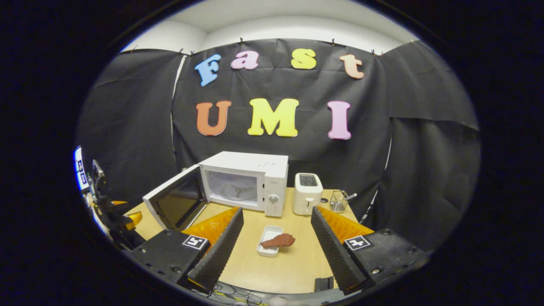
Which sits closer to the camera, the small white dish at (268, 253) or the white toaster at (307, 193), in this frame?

the small white dish

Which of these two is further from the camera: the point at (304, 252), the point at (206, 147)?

the point at (206, 147)

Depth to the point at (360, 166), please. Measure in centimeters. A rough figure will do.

85 cm

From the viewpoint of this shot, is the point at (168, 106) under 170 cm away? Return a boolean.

true

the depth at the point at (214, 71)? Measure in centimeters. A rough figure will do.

83 cm

